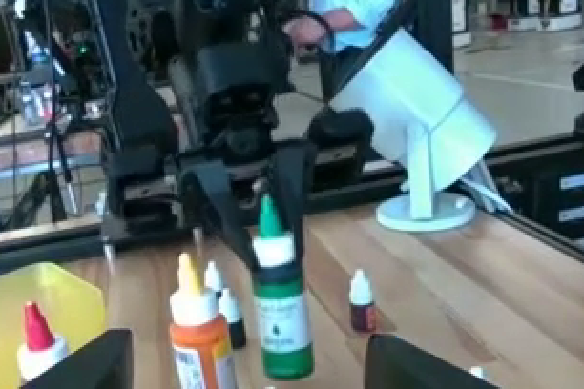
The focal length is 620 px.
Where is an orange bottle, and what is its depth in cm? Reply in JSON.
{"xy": [197, 325], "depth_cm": 36.3}
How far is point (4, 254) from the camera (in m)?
0.778
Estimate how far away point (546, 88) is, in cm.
351.8
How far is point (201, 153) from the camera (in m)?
0.435
